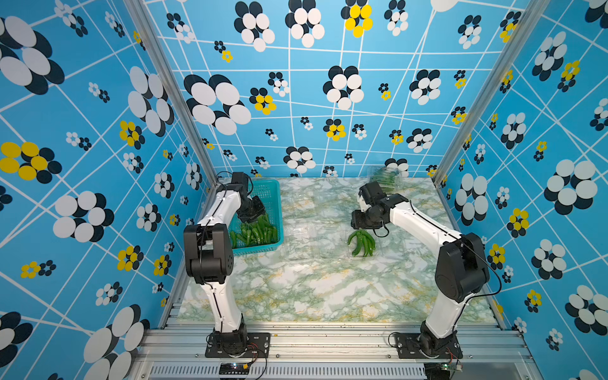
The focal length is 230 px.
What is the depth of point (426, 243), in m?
0.559
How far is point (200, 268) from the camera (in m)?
0.528
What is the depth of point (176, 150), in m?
0.950
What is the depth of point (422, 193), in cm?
116.4
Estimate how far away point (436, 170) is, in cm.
122.2
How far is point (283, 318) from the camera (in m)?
0.809
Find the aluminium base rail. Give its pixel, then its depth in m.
(301, 349), 0.745 m
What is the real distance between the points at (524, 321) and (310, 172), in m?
1.011
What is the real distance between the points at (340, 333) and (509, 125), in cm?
92.8
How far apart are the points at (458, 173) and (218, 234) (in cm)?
108.0
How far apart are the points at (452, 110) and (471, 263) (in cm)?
72.3
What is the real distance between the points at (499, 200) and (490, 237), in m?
0.147
